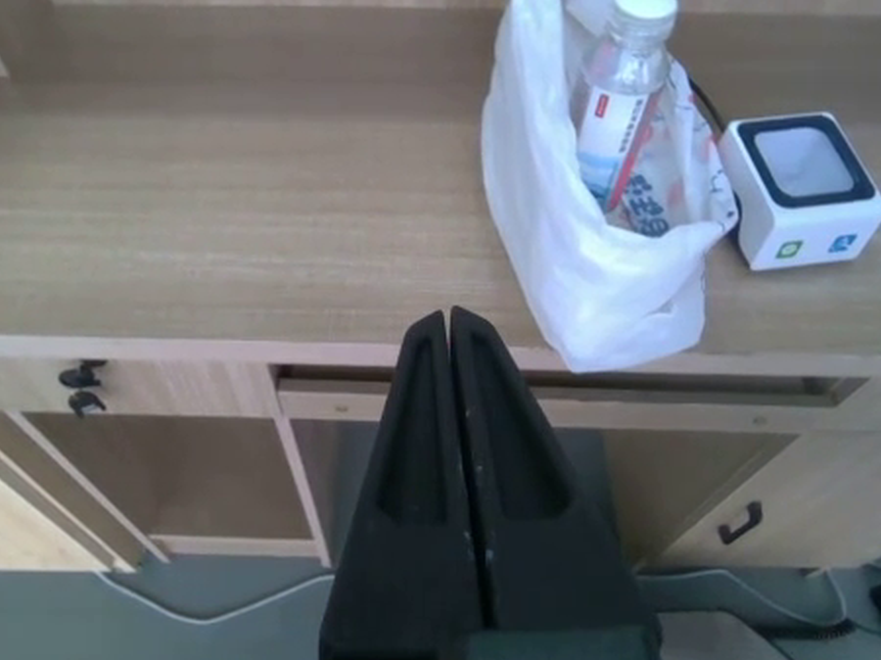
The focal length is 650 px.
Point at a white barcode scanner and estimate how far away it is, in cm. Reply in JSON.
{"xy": [811, 202], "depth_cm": 48.5}
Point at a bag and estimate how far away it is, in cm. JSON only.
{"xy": [611, 281], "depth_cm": 38.7}
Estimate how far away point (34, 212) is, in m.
0.546
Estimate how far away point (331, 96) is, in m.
0.643
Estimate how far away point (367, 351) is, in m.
0.478
